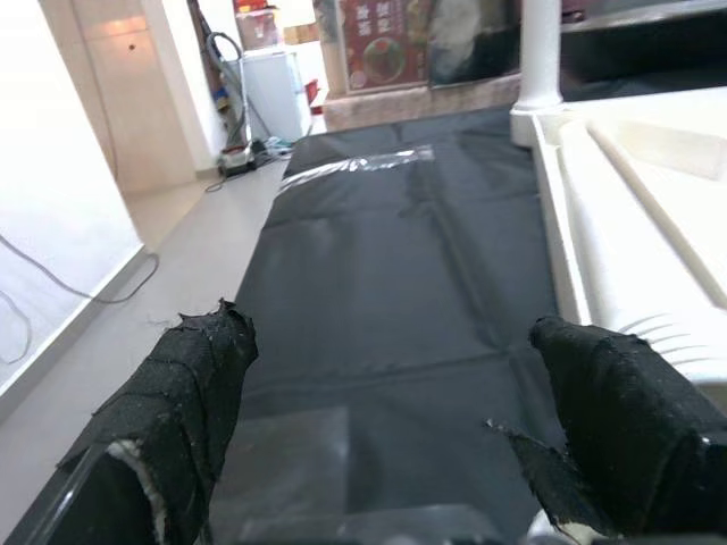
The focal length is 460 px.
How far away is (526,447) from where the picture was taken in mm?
98

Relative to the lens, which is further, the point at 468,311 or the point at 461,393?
the point at 468,311

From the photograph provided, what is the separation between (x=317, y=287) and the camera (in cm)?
28.2

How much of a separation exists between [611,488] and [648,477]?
1.0 centimetres

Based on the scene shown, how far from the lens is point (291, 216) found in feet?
1.295

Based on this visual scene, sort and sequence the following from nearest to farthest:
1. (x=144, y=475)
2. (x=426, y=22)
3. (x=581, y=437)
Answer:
(x=144, y=475), (x=581, y=437), (x=426, y=22)

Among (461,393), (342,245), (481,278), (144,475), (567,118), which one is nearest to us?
(144,475)

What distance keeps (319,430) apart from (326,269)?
5.30 inches

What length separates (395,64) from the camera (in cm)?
98.0

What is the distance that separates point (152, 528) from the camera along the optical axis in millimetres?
63

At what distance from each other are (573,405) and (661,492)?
0.024m

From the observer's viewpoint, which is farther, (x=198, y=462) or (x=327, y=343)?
(x=327, y=343)

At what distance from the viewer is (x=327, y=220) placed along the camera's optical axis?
0.374 m

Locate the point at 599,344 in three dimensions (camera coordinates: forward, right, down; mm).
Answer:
(80, 40, 13)

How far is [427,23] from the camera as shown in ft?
3.083

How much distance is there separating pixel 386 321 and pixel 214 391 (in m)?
0.164

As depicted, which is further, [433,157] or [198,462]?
[433,157]

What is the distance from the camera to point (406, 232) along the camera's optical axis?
0.333m

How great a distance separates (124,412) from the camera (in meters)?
0.064

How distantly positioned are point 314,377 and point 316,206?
0.223m

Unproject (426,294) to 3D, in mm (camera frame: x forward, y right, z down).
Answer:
(258, 32, 13)

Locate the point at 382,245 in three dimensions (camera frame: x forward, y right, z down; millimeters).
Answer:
(320, 9, -18)

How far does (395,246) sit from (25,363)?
1.505 metres
